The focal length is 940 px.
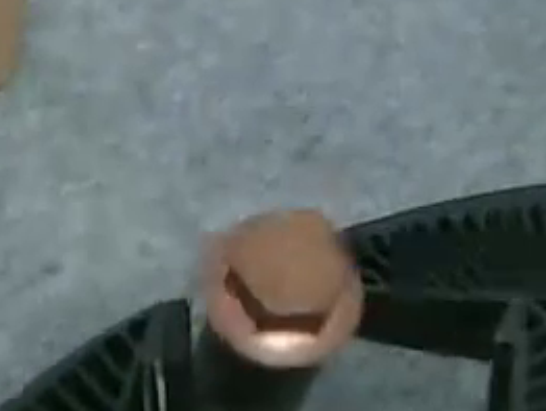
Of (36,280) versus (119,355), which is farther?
(36,280)

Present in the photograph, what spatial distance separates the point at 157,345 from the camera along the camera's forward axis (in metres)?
0.12

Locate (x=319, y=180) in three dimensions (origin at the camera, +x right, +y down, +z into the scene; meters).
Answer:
(0.021, -0.011, 0.420)

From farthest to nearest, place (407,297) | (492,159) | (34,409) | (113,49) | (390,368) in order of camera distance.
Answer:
(492,159), (113,49), (390,368), (407,297), (34,409)

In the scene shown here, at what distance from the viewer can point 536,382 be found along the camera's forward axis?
0.10 metres

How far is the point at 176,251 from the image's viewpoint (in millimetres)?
364

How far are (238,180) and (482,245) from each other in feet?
0.84

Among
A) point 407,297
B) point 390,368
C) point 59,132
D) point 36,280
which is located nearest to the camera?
point 407,297

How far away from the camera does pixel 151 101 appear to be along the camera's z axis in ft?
1.37

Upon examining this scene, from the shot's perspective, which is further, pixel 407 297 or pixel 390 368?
pixel 390 368

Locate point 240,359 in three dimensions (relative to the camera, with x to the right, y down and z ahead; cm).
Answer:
(-0.4, 1.9, 11.9)

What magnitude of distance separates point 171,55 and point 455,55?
0.17 metres

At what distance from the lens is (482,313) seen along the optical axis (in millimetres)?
148

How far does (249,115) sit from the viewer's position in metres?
0.43

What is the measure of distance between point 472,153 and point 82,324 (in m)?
0.23

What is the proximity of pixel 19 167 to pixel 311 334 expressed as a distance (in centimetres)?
26.9

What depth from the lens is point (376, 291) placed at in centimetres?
15.2

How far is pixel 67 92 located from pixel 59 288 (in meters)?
0.10

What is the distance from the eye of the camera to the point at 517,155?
1.588ft

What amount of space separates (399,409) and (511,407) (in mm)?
256

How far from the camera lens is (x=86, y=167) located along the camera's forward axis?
378mm

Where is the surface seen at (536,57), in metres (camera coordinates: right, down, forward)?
(0.156, -0.088, 0.557)

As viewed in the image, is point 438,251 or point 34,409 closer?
point 34,409
